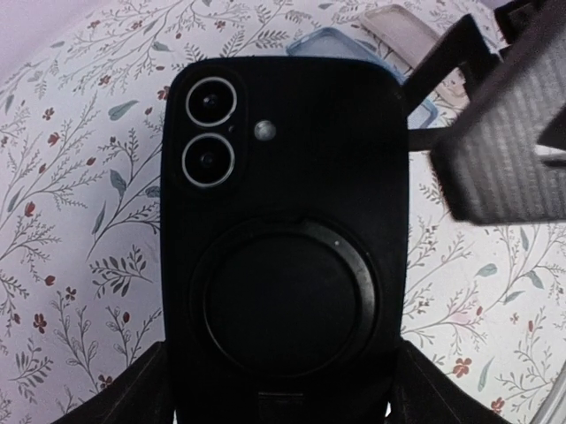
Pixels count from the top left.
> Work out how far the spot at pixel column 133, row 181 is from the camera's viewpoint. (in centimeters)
22.7
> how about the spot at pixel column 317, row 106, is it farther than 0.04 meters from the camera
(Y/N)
Y
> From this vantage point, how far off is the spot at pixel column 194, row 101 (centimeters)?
8.3
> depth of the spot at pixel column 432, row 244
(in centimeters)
21.8
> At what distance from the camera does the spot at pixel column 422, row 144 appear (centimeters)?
12.2
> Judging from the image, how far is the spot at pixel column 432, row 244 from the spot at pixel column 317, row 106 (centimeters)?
18.4
